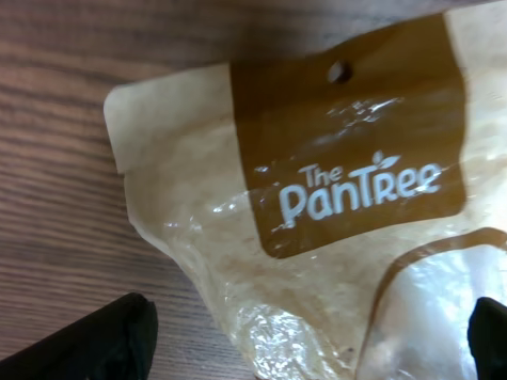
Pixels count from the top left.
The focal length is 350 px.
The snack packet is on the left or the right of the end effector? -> right
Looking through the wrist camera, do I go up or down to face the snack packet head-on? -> up
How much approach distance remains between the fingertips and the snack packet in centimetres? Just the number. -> 3.7
